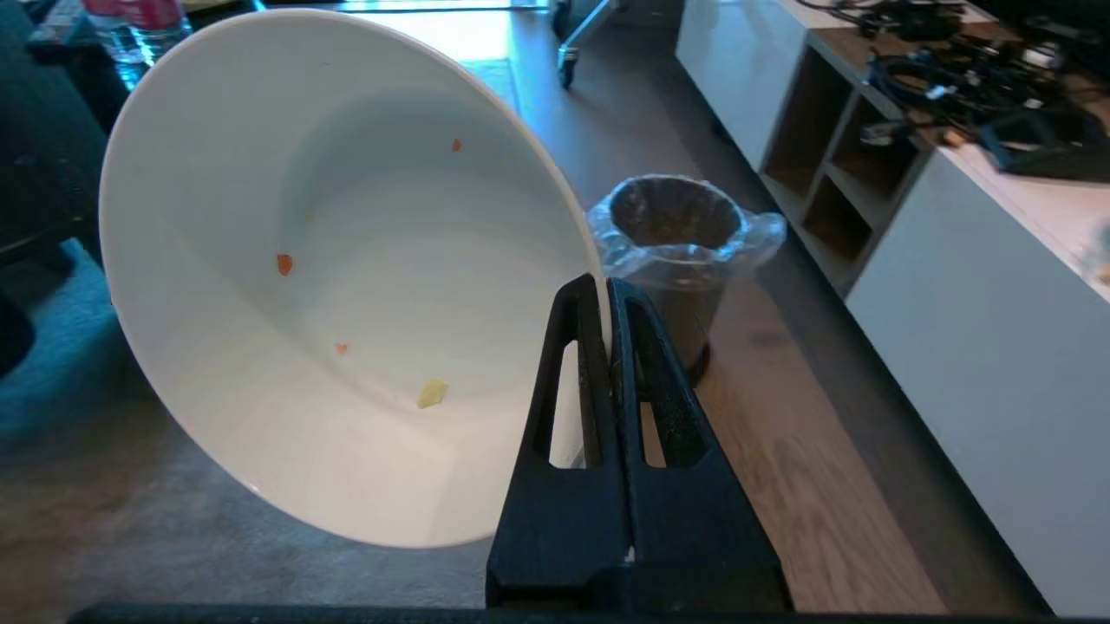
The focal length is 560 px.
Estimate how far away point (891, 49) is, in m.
0.920
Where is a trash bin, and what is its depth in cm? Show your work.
Position in the image: (734, 237)
Opposite edges: (593, 208), (723, 289)
Size in the image = √((723 − 593)² + (289 − 208)²) = 153 px
True size ≈ 21.2 cm
Distance = focal length × true size / size in the image = 560 × 21.2 / 153 = 77.6 cm
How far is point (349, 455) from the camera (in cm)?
16.1
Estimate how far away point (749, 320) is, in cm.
107.5
